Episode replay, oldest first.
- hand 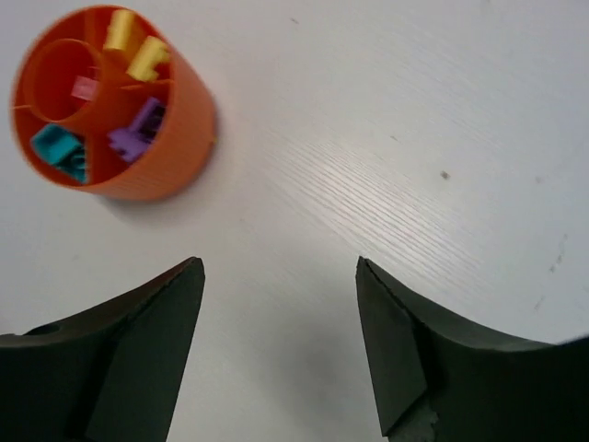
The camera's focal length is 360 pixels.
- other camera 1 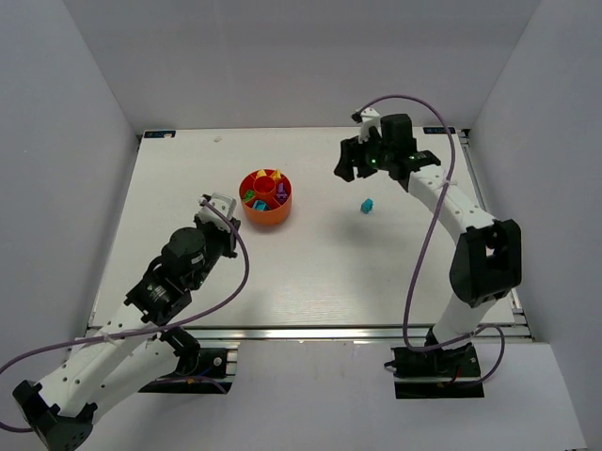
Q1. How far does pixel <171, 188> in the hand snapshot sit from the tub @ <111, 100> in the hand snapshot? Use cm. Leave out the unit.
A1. 8.9

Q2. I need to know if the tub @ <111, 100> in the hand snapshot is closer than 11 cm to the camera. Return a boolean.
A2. False

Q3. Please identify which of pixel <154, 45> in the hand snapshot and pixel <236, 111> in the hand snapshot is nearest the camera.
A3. pixel <154, 45> in the hand snapshot

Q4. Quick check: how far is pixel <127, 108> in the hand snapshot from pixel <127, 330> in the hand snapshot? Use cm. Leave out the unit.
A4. 23.9

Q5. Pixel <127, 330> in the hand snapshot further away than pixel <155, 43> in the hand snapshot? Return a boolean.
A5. False

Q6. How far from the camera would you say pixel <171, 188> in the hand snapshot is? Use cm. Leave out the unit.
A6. 32.5

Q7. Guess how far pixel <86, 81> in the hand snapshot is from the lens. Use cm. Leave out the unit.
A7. 28.0

